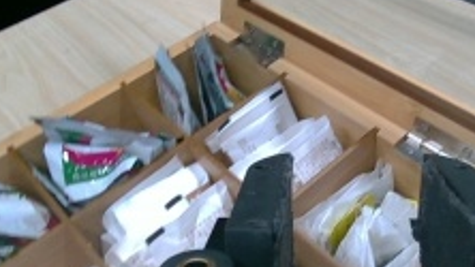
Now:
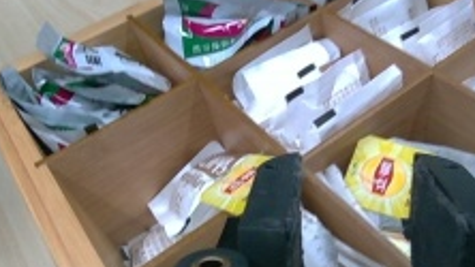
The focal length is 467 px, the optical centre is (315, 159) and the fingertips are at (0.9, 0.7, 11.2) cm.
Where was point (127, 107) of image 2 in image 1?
out of view
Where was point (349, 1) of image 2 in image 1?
[215, 128]
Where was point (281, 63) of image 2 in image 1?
[150, 195]
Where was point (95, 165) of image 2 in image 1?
out of view
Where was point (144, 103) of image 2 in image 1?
[14, 254]
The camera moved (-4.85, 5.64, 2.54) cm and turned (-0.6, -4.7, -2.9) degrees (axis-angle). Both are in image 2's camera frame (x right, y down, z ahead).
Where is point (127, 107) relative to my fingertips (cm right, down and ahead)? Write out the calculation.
Match in image 1: out of view, so can't triangulate
Depth by eye ≈ 19.7 cm
Right of the camera = (x − centre x) × depth ÷ focal length = (127 − 315) × 19.7 ÷ 467 = -7.9 cm
Down from the camera = (y − centre y) × depth ÷ focal length = (107 − 159) × 19.7 ÷ 467 = -2.2 cm
Offset = (right, down, depth) − fingertips = (-7.9, -2.2, 19.7) − (0.9, 0.7, 11.2) = (-8.8, -2.9, 8.5) cm
Would closing now pinch that exact spot? no
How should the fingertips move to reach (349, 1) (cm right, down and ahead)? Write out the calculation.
Match in image 1: (215, 128)
Lens distortion: small
With the camera's turn undone = (215, 128) rotated by (0.6, 4.7, 2.9) degrees = (256, 120)
Shift in y = 120 − 1 = 119 px
Pixels from centre = 120 − 159 = -39 px
Depth = (focal length × move down − pixels from centre × move ahead) ÷ shift = (467 × 5.64 − (-39) × 2.54) ÷ 119 = (2633.88 − (-99.06)) ÷ 119 = 2732.94 ÷ 119 = 23.0 cm
Right of the camera = (x − centre x) × depth ÷ focal length = (349 − 315) × 23.0 ÷ 467 = 1.7 cm
Down from the camera = (y − centre y) × depth ÷ focal length = (1 − 159) × 23.0 ÷ 467 = -7.8 cm
Offset = (right, down, depth) − fingertips = (1.7, -7.8, 23.0) − (0.9, 0.7, 11.2) = (0.8, -8.5, 11.8) cm
Would closing now pinch that exact spot? no
